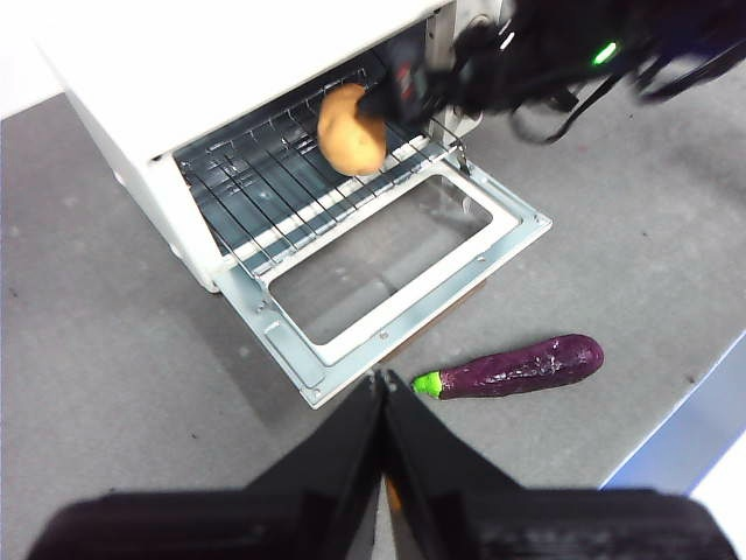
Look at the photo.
The potato at (351, 139) width (metres)?
0.06
Give an estimate of the distance between the purple aubergine at (555, 362) and the potato at (351, 139). (in metres)
0.26
